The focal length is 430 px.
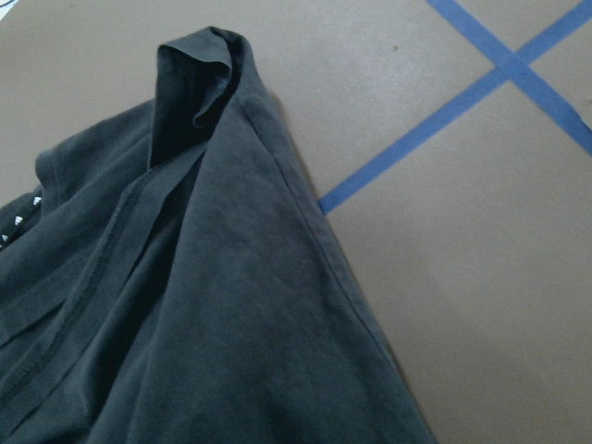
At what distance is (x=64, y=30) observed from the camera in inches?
15.14

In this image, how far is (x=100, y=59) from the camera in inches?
13.76

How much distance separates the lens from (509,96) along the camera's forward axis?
0.675 feet

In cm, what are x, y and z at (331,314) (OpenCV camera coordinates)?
(1.7, 4.5, 20.7)

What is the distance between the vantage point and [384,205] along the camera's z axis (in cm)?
21.8

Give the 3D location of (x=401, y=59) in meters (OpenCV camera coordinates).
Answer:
(0.058, -0.089, 0.235)

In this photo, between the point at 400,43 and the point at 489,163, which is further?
the point at 400,43

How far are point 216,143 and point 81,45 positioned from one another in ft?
0.721

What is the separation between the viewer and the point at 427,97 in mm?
223

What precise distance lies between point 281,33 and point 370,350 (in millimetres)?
202

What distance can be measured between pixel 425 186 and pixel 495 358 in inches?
3.31

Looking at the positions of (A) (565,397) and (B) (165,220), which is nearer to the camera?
(A) (565,397)

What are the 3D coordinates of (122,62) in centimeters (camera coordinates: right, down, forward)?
(-13.7, -12.5, 33.6)

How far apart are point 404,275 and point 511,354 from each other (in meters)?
0.055

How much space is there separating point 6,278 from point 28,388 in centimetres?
8.2

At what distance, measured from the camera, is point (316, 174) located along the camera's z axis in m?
0.239

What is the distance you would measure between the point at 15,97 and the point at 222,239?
304 mm

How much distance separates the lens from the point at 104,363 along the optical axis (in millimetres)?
239

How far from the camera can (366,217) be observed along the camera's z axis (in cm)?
22.1

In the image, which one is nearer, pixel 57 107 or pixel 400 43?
pixel 400 43

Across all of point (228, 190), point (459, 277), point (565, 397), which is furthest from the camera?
point (228, 190)

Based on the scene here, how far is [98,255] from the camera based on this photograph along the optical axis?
0.271m

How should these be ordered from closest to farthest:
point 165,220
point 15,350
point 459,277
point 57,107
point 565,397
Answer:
point 565,397
point 459,277
point 165,220
point 15,350
point 57,107
